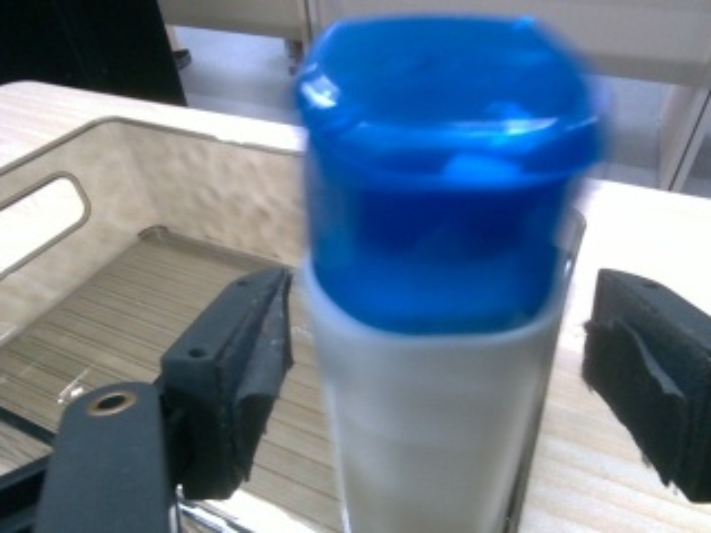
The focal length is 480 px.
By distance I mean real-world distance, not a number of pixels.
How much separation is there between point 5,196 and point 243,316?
225 millimetres

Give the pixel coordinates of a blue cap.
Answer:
(447, 167)

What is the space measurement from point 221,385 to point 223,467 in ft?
0.042

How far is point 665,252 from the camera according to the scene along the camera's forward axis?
10.79 inches

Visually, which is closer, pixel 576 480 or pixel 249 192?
pixel 576 480

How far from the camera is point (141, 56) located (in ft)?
4.306

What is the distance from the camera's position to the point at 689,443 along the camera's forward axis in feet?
0.212

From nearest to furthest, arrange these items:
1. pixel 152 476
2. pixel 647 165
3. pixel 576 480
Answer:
pixel 152 476, pixel 576 480, pixel 647 165

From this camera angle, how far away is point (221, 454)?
0.229 ft

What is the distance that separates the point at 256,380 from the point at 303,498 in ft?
0.426

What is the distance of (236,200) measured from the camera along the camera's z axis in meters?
0.278

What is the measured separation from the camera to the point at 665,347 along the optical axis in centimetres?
7.0

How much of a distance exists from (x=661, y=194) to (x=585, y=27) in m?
1.072

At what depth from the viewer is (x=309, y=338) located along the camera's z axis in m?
0.247

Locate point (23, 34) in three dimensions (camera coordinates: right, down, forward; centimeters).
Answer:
(-77.1, -54.2, 118.6)

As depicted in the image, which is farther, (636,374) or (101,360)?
(101,360)

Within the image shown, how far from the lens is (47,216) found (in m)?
0.350

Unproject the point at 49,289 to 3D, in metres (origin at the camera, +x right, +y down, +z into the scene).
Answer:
(-0.165, 0.013, 0.275)
